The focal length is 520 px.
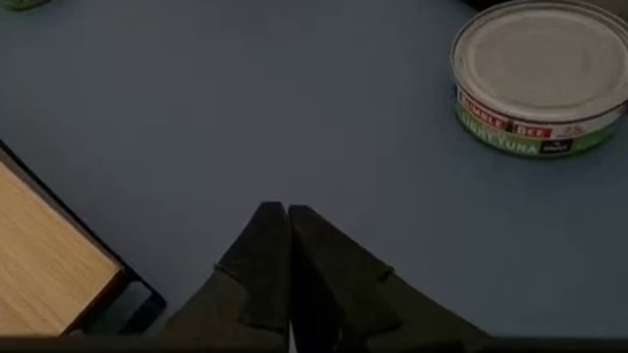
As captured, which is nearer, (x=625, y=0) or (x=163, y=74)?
(x=163, y=74)

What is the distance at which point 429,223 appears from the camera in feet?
0.915

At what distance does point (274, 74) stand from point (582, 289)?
21.5 centimetres

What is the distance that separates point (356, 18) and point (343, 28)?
0.013m

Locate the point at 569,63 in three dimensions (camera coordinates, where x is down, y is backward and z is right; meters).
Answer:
(-0.058, -0.280, 0.129)

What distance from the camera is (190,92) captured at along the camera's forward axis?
1.179 feet

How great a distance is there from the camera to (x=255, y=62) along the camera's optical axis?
365mm

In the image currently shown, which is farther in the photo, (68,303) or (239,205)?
(239,205)

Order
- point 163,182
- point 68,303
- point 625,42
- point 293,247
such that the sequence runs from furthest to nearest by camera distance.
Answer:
1. point 163,182
2. point 625,42
3. point 68,303
4. point 293,247

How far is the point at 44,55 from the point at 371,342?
44.3cm

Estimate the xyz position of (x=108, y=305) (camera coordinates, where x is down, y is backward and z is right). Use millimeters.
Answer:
(61, -238, -97)

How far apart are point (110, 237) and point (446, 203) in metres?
0.192

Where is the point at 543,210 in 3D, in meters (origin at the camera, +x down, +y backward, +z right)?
(0.016, -0.274, 0.111)

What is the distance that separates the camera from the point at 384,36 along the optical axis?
1.175 ft

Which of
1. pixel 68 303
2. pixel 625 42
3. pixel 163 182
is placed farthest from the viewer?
pixel 163 182

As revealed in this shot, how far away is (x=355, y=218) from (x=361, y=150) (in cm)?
4.4

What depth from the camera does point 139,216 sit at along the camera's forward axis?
0.308 m

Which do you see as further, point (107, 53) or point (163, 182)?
point (107, 53)

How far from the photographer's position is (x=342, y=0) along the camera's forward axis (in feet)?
1.265

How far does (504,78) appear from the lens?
0.283 m

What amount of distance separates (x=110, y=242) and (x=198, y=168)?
0.227 feet

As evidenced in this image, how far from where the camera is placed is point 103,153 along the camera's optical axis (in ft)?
1.117

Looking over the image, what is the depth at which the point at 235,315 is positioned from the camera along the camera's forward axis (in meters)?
0.063
